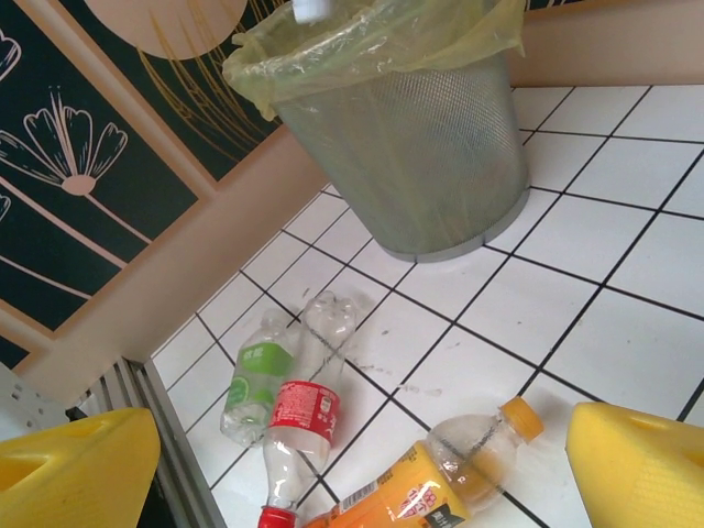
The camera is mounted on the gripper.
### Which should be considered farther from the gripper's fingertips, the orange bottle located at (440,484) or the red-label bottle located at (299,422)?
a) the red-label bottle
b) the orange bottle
a)

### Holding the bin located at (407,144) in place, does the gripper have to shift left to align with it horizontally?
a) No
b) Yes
a)

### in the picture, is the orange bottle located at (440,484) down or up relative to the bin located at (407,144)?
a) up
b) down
b)

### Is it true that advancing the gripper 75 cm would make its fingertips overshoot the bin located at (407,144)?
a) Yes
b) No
a)

